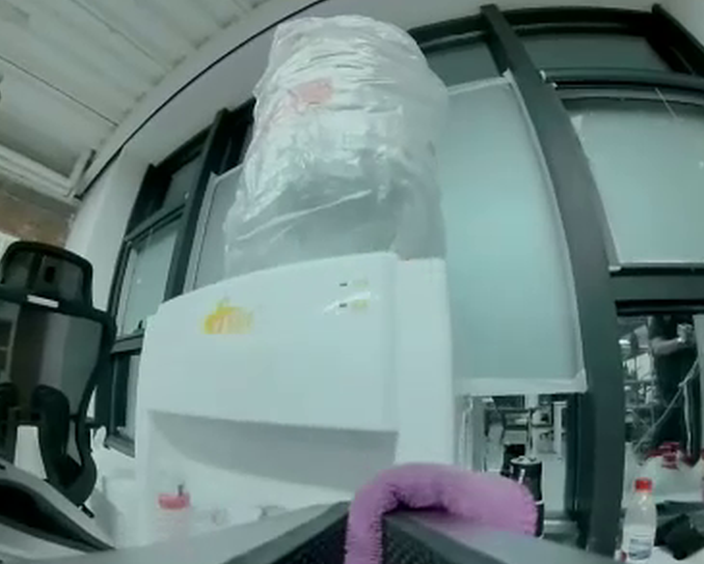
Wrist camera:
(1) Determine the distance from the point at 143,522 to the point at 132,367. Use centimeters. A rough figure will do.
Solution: Roughly 196cm.
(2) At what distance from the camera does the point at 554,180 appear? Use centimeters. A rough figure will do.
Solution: 74cm or so.
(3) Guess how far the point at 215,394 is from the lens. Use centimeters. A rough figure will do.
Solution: That's 18cm.
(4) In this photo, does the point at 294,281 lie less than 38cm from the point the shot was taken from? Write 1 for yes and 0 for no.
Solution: 1
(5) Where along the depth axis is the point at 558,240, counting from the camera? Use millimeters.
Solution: It's roughly 737mm from the lens.
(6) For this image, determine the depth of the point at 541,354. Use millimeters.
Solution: I'd estimate 651mm.
